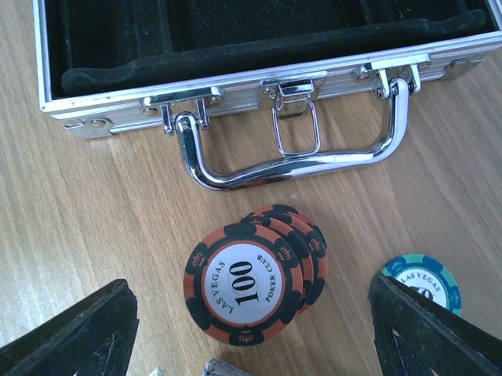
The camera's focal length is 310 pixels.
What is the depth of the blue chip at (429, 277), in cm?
14.1
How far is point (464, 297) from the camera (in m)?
0.142
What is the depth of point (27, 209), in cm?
14.4
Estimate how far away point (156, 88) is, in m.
0.123
